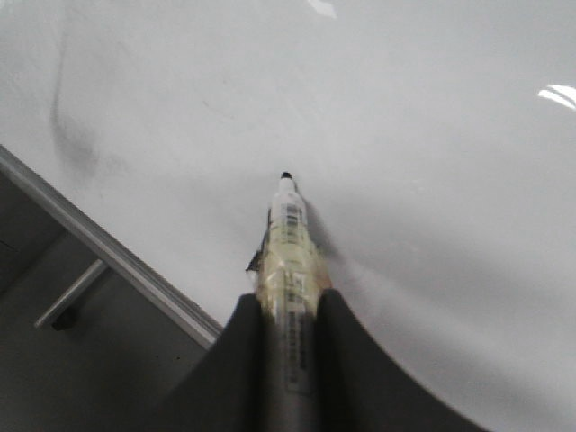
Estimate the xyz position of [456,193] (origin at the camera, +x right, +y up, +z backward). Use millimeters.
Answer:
(57, 5, -152)

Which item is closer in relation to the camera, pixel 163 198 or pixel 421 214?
pixel 421 214

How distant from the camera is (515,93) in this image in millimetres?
134

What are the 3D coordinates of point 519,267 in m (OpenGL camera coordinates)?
(0.075, -0.020, -0.147)

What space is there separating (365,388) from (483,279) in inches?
3.92

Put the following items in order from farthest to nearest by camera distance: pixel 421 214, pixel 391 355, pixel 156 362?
pixel 156 362
pixel 391 355
pixel 421 214

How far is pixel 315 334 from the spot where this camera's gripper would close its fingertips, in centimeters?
1.3

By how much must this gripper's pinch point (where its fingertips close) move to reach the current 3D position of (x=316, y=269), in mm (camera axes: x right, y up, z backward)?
(7, 13, -16)

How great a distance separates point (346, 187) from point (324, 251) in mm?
32

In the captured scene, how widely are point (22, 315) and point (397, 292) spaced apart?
1313mm

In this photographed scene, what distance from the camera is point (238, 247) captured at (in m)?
0.221

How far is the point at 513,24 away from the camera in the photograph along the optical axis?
0.129m

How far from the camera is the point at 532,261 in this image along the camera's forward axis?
14.4 cm

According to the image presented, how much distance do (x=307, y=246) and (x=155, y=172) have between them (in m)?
0.133

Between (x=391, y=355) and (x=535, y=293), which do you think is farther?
(x=391, y=355)

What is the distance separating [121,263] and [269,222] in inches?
6.52

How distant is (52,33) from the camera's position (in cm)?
25.5

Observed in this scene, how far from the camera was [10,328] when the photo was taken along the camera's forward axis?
1193mm

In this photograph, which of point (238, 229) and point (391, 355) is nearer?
point (391, 355)

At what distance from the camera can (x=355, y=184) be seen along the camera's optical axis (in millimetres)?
174

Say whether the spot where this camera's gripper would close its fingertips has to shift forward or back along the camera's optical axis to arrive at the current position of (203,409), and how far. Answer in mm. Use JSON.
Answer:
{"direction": "back", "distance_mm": 50}

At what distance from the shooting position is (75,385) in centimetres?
110.1

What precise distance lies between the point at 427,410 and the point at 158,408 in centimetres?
4.0

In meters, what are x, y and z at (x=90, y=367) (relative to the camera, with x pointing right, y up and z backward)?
(-0.506, -0.405, -1.119)

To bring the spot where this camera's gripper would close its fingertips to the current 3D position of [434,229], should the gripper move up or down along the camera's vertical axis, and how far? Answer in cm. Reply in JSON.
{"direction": "up", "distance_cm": 2.3}

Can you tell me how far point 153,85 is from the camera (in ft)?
0.728

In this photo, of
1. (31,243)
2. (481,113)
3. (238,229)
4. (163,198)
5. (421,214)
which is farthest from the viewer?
(31,243)
